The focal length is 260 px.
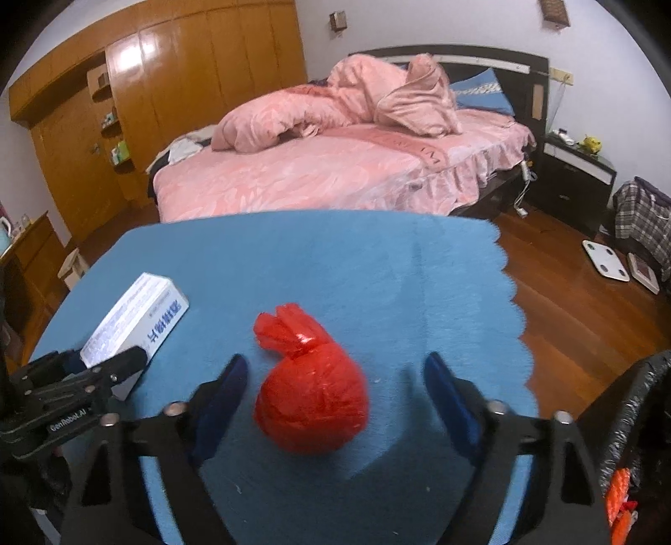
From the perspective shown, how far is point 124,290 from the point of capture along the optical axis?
0.233 meters

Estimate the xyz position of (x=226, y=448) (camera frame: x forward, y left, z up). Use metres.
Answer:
(0.113, 0.060, -0.089)

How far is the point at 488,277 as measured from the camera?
0.605 ft

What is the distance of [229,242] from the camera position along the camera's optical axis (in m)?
0.260

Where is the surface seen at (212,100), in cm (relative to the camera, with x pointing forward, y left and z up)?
(203.5, 134.9, 204.3)

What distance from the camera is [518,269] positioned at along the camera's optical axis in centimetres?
86.3

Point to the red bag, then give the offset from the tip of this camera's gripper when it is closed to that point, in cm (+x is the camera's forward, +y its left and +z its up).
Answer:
(313, 403), offset (-3.6, 1.0, -0.9)

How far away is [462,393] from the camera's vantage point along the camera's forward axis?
7.6cm

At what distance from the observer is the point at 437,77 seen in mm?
608

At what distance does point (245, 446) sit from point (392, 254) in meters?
0.178

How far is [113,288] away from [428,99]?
0.974 meters

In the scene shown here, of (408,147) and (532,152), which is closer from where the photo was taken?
(408,147)

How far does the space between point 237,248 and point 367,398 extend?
20.1 centimetres

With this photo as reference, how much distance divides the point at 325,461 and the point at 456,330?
11.2cm

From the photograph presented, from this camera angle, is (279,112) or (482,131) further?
(482,131)

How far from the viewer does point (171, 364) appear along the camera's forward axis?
0.156 metres

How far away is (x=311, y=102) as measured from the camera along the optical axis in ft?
2.541

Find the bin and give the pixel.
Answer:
(638,419)

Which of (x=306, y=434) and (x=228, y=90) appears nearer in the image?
(x=306, y=434)
